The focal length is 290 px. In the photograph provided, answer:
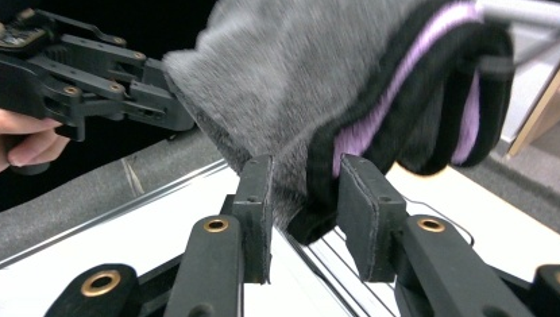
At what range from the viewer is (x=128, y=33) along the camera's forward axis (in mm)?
1006

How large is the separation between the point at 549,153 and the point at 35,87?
1.718m

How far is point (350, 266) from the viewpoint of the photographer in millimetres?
325

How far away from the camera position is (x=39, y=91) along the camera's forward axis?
0.157 meters

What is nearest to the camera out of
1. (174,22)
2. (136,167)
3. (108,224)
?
(108,224)

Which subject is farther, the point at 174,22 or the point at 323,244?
the point at 174,22

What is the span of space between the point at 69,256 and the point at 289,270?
0.886 ft

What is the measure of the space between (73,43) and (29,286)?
30.5 centimetres

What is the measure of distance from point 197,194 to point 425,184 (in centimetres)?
33.0

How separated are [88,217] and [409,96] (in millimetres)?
1416

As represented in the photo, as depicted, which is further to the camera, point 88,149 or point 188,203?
point 88,149

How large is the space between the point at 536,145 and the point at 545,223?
0.452m

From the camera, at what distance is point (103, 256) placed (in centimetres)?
35.5

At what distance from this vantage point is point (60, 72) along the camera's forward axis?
162mm

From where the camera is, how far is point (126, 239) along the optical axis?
1.223 ft

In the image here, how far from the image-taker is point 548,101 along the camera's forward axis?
1081mm

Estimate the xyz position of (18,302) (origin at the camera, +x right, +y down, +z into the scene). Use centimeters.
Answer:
(-28.7, 15.8, 32.1)

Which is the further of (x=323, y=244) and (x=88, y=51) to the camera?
(x=323, y=244)

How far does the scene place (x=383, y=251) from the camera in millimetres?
77

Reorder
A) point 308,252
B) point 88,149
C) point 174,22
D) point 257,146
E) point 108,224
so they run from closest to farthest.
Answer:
point 257,146 < point 308,252 < point 108,224 < point 174,22 < point 88,149

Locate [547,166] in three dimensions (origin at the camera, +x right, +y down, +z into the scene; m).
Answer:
(1.121, 0.034, 1.215)

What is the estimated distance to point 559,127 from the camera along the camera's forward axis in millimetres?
1379

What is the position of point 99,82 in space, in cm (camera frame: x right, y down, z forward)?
(-10.5, -4.4, 17.0)
